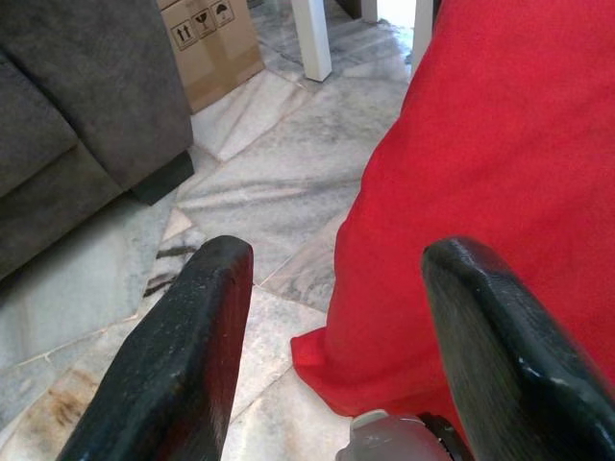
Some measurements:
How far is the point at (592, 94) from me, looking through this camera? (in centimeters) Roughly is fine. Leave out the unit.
23
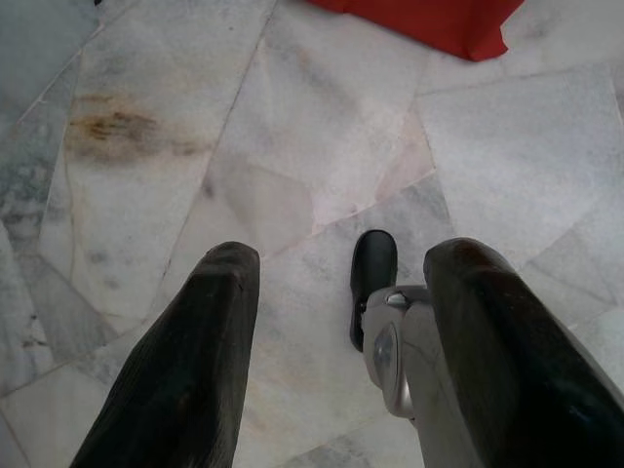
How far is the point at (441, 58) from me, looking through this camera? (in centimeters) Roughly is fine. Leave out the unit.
62
